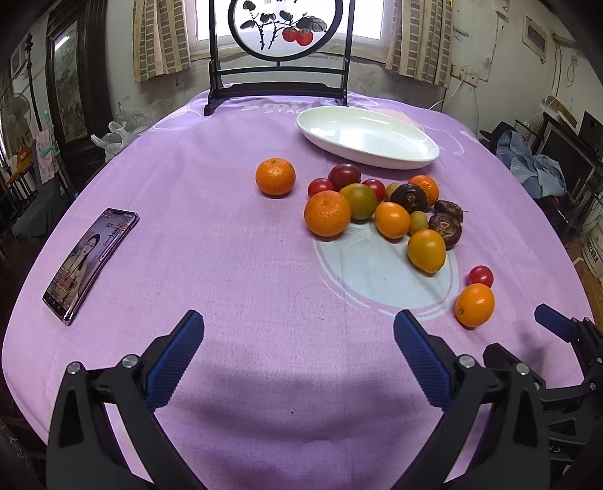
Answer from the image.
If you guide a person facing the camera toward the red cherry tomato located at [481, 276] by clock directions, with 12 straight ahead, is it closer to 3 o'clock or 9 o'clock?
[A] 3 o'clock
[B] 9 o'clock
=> [B]
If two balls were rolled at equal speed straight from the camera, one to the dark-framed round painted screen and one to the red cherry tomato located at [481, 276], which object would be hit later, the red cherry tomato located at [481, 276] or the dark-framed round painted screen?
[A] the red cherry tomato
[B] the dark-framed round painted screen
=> [B]
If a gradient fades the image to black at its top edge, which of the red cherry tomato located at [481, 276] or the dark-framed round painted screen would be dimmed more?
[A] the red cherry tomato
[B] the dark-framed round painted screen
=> [B]
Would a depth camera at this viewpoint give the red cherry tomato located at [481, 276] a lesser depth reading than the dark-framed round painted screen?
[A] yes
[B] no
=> [A]
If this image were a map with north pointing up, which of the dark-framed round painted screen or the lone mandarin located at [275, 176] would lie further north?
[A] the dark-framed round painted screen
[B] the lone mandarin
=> [A]
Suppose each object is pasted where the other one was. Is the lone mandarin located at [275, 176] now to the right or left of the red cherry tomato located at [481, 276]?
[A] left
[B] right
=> [B]
